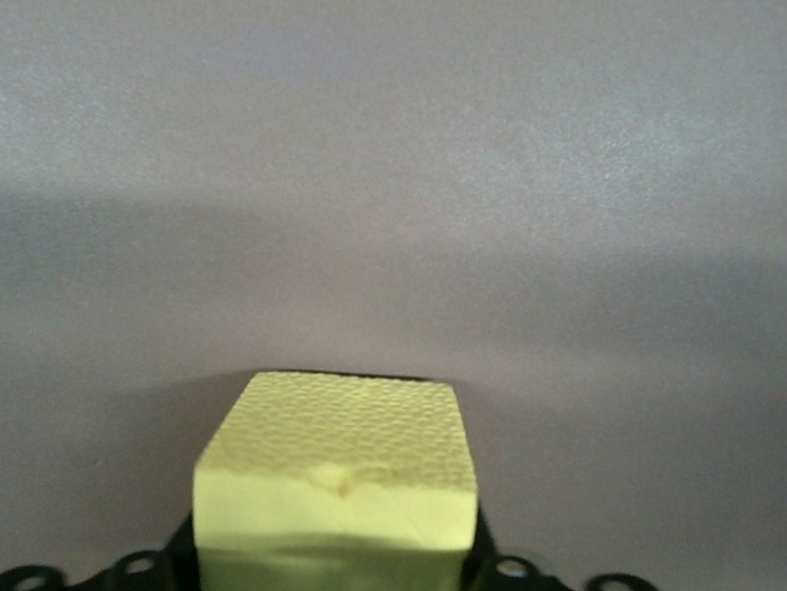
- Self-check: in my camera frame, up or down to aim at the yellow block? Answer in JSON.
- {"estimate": "up"}
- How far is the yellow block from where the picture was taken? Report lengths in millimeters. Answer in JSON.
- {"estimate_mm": 117}
